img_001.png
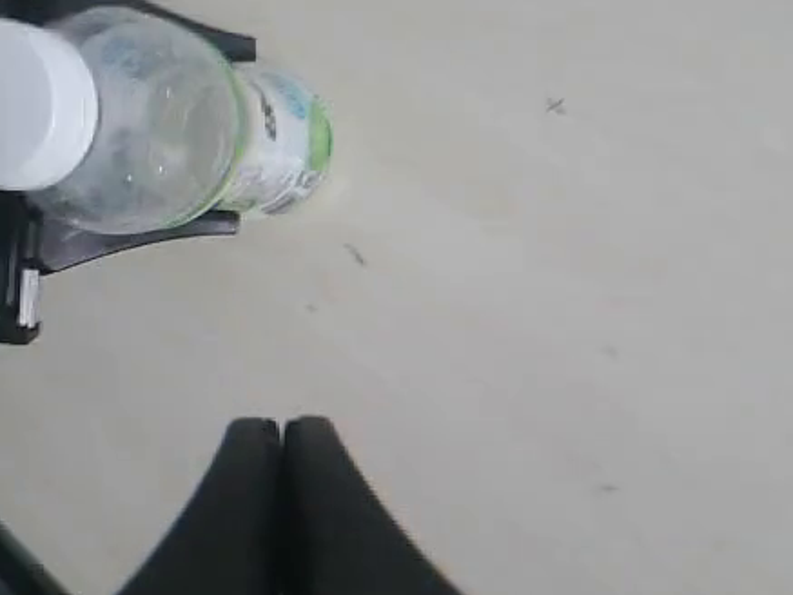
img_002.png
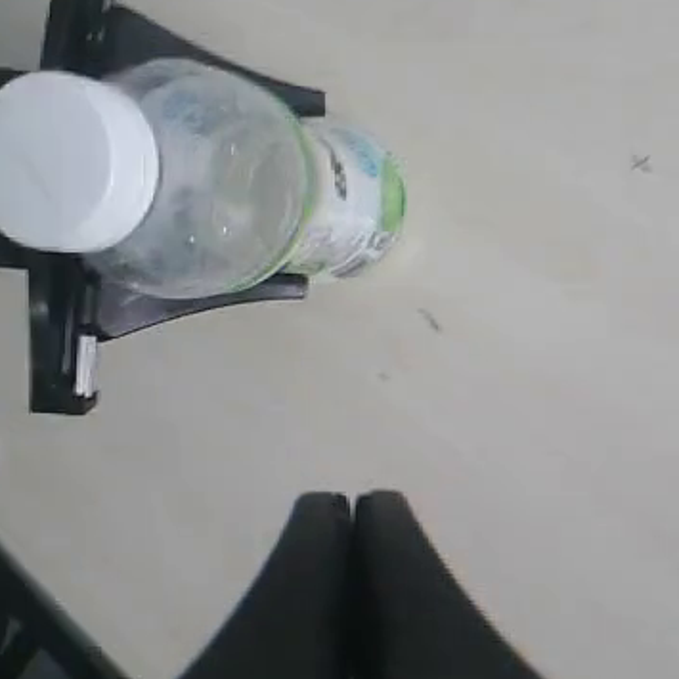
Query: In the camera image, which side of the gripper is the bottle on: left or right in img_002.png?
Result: Left.
